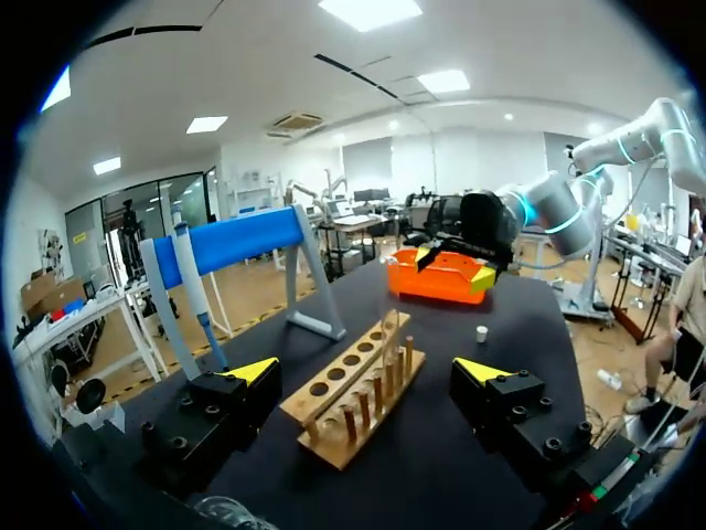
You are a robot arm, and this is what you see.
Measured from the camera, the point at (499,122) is 3.3 m away.
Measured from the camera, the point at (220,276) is 3.6 m away.
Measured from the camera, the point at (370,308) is 0.6 m away.
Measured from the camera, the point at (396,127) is 4.3 m away.
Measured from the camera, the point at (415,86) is 2.4 m away.
